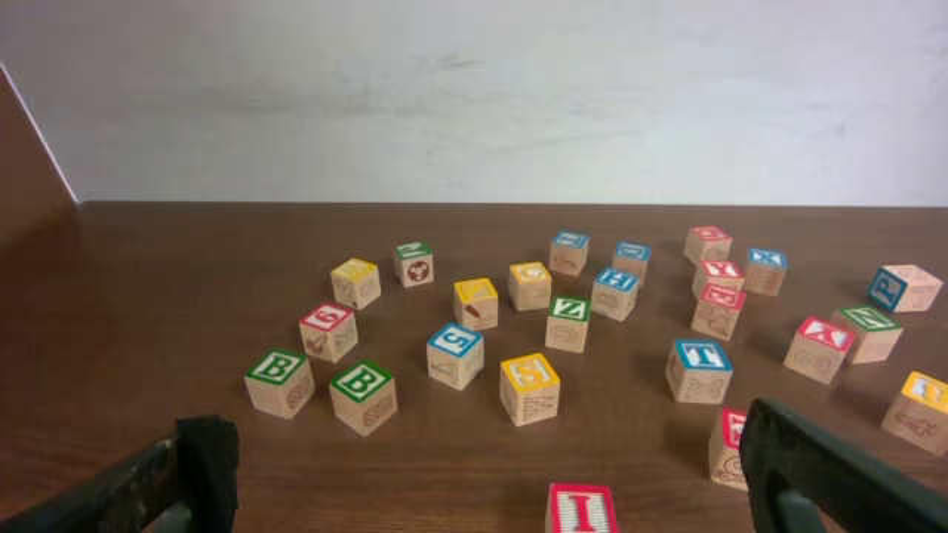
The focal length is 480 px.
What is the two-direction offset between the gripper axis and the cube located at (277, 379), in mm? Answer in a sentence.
In gripper coordinates, pointing the fingers straight at the cube located at (277, 379) calls for a shift of 124 millimetres left and 126 millimetres down.
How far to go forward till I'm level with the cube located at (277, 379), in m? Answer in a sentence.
Along the tool axis, the cube located at (277, 379) sits beyond the tool tip by 0.171 metres.
